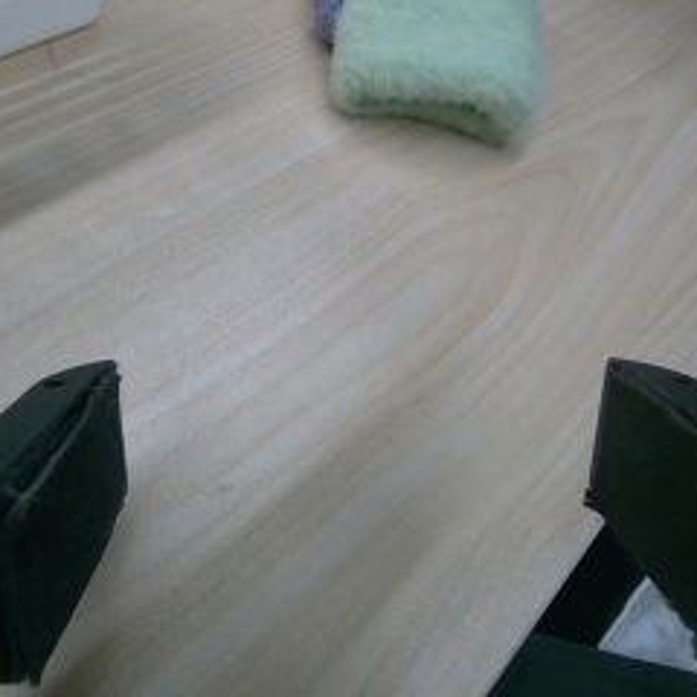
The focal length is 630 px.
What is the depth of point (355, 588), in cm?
11.4
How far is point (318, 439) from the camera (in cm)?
12.6
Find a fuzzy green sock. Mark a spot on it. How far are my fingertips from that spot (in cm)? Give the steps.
Where the fingertips would meet: pixel (364, 390), depth ≈ 11.4 cm
Fuzzy green sock: pixel (437, 59), depth ≈ 16.4 cm
Forward = object depth − fingertip depth = 16.4 − 11.4 = 5.0 cm
Right of the fingertips ≈ 2.3 cm
Down from the fingertips ≈ -8.3 cm
Distance = √(forward² + right² + down²) = √(5.0² + 2.3² + (-8.3)²) = 10.0 cm
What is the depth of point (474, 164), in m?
0.18
